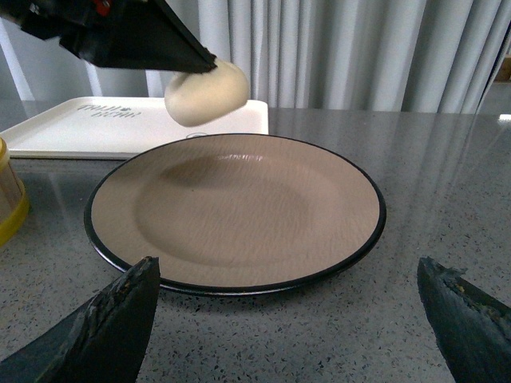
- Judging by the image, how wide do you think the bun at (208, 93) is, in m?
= 0.03
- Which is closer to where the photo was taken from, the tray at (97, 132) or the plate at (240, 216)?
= plate
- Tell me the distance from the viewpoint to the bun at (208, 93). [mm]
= 227
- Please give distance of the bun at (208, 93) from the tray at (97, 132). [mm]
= 345
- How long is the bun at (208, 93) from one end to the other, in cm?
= 6
